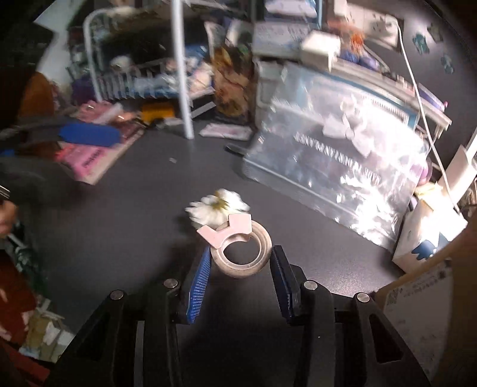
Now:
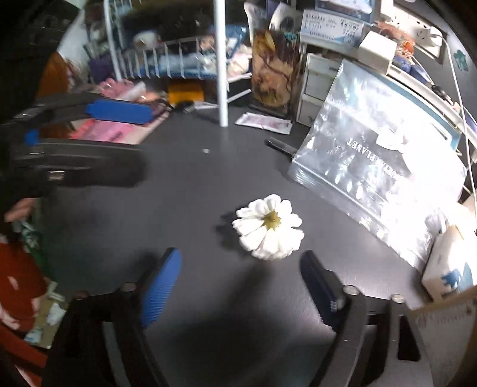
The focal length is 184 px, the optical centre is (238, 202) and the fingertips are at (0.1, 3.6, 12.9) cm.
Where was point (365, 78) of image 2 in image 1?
[309, 76]
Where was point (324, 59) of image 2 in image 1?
[276, 66]
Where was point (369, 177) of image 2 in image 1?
[320, 166]
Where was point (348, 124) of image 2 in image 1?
[295, 121]
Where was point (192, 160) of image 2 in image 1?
[160, 171]
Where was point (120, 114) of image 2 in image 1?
[87, 136]
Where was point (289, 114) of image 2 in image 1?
[249, 122]
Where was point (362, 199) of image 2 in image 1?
[315, 187]
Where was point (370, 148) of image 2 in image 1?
[318, 139]
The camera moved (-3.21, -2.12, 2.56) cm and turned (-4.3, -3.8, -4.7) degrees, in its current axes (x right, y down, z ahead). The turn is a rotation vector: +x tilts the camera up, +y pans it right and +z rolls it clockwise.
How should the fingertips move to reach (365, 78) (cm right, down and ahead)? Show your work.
Match in image 1: (309, 76)
Lens distortion: too large to triangulate
Depth ≈ 13.9 cm
Right of the camera ≈ 15.0 cm
Down from the camera ≈ -14.7 cm
Offset = (right, down, depth) - fingertips = (15.0, -14.7, 13.9) - (0.1, 3.6, 12.9) = (14.9, -18.3, 1.0) cm
Between the fingers? no
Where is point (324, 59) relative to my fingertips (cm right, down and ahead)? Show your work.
Match in image 1: (276, 66)
Lens distortion: too large to triangulate
Depth ≈ 17.5 cm
Right of the camera ≈ 12.0 cm
Down from the camera ≈ -20.0 cm
Offset = (right, down, depth) - fingertips = (12.0, -20.0, 17.5) - (0.1, 3.6, 12.9) = (11.9, -23.6, 4.6) cm
Between the fingers? no
